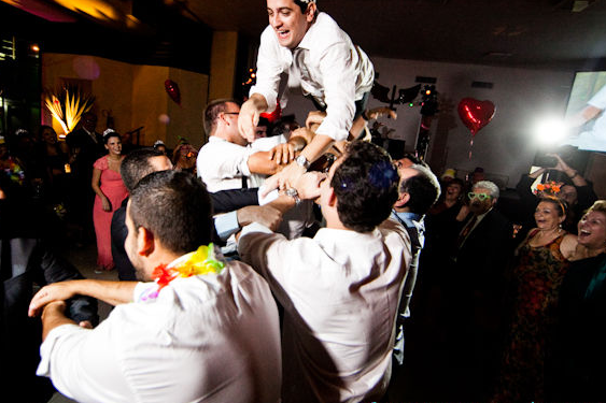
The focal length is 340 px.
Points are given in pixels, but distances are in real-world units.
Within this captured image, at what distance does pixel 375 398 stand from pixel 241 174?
1371mm

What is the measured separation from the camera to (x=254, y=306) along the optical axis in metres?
1.10

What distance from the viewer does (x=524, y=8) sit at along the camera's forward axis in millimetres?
5867

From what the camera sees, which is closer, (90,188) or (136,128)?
(90,188)

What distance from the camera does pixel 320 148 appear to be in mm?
1628

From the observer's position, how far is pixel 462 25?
699 centimetres

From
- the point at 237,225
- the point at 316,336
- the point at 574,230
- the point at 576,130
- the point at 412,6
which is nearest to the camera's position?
the point at 316,336

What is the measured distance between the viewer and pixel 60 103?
10.1 metres

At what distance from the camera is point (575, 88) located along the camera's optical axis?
9174 mm

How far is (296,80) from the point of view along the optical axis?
6.75 ft

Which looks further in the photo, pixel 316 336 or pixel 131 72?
pixel 131 72

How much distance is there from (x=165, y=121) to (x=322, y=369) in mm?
9213

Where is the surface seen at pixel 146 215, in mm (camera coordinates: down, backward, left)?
(47, -1126, 528)

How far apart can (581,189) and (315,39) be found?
555cm

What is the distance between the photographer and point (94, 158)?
18.3 ft

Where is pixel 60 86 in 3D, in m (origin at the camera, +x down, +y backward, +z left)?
(-3.45, -9.87, 7.28)

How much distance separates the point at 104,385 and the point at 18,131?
21.2ft

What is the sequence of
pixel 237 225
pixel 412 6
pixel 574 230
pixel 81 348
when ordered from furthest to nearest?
pixel 412 6, pixel 574 230, pixel 237 225, pixel 81 348

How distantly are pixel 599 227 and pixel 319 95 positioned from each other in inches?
92.7

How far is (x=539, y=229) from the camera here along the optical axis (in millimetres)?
3140

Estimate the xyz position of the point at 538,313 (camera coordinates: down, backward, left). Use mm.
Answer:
(904, -2866, -1893)

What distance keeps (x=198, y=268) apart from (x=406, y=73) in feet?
35.1

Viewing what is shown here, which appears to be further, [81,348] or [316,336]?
[316,336]
